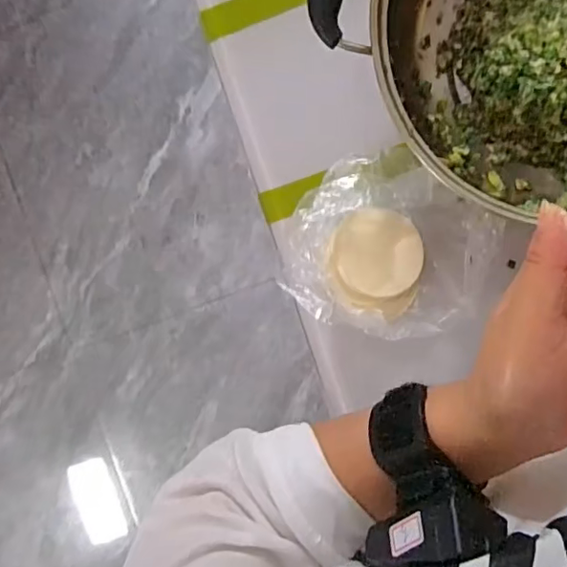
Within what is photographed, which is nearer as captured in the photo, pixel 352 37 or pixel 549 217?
pixel 549 217

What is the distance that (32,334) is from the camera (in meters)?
1.500

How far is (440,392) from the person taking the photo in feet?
0.879

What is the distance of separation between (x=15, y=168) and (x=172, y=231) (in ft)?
1.474

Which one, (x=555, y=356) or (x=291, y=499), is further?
(x=291, y=499)

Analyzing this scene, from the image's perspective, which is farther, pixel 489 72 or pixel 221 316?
pixel 221 316

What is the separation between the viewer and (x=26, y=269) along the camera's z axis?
1.476m

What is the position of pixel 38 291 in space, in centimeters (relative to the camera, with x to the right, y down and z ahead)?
(-57.7, 1.4, 146.8)

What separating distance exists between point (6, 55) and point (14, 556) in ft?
4.187

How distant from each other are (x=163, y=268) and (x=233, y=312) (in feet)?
0.645

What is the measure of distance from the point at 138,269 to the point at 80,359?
28.8cm

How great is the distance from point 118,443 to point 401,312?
1.190 m

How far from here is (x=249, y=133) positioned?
0.529 m

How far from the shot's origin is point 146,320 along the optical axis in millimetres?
1375

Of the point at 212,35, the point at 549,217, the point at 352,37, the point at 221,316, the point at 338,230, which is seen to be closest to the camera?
the point at 549,217

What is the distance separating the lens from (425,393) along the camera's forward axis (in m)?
0.272

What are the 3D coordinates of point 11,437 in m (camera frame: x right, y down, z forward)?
(-0.675, 0.392, 1.572)

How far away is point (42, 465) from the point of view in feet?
5.136

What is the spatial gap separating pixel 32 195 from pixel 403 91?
4.103 ft

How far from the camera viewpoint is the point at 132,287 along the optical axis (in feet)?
4.556

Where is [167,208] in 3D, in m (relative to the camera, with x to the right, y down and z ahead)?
(-0.257, -0.179, 1.357)

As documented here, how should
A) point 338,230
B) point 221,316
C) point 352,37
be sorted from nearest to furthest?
point 352,37 → point 338,230 → point 221,316

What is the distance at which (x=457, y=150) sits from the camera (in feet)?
1.436
